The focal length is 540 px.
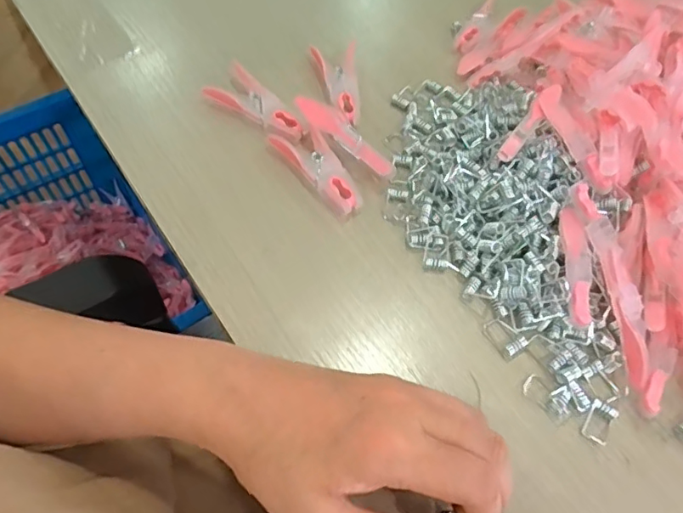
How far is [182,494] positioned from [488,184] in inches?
10.60

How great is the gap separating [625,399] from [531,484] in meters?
0.072

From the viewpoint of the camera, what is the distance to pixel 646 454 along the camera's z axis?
0.281 m

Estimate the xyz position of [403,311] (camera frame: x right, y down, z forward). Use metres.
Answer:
(0.036, 0.032, 0.317)

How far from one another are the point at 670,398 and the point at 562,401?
0.208 ft

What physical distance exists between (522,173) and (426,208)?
6.3cm

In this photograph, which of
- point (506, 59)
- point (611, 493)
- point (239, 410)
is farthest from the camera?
point (506, 59)

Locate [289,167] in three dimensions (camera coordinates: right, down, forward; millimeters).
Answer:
(-34, -58, 355)

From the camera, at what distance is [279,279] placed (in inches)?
12.96

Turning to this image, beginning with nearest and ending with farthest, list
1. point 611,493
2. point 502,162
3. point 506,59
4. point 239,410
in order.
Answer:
point 239,410
point 611,493
point 502,162
point 506,59

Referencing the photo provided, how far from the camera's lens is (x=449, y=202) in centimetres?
34.3

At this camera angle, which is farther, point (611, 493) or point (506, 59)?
point (506, 59)

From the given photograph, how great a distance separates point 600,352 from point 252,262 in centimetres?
20.8

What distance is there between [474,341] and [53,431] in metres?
0.221

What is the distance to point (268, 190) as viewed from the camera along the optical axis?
352 millimetres

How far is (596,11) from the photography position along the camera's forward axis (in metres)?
0.445

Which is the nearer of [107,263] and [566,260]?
[566,260]

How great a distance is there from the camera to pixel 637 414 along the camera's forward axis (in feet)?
0.952

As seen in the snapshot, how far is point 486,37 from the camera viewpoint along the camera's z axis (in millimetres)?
433

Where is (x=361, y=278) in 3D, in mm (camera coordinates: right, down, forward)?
(12, 13, 328)

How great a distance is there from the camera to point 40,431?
25.9cm

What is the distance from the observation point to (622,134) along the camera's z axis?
35.1cm

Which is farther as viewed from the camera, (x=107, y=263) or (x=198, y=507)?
(x=107, y=263)
